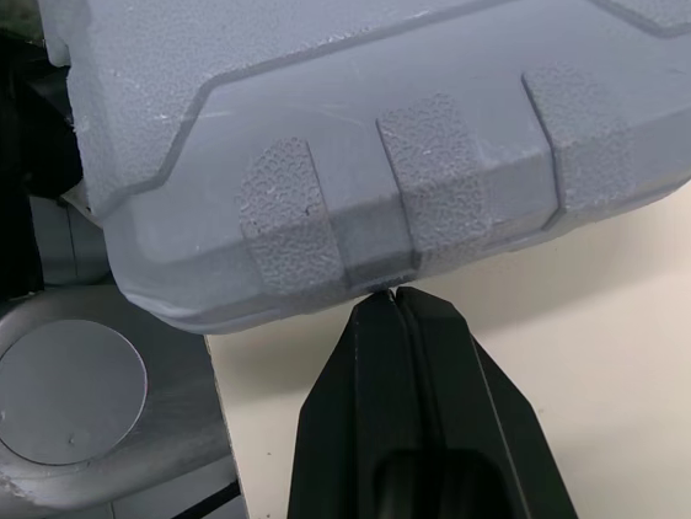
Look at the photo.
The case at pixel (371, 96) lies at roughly 7.3 cm from the camera.
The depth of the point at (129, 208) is 7.4 cm.
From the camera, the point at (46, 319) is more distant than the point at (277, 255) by 14.7 cm.
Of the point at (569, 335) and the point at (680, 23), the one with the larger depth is the point at (569, 335).
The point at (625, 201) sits 8.0 cm from the camera.
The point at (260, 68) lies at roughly 7.4 cm from the camera.
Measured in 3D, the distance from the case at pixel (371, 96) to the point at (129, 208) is 4.1 cm.
